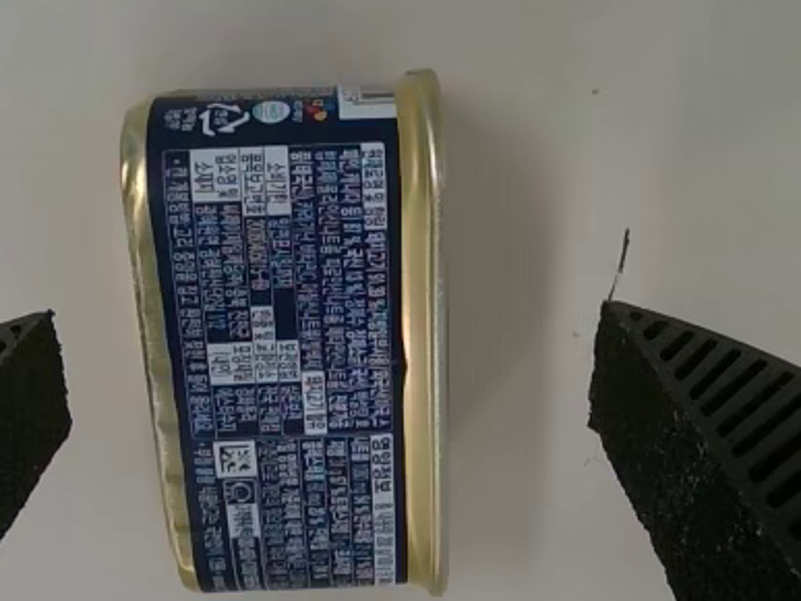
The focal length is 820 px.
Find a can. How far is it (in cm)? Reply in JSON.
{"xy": [282, 208], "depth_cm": 12.8}
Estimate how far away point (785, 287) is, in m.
0.203
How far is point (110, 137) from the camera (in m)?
0.174
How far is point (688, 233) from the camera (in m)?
0.195
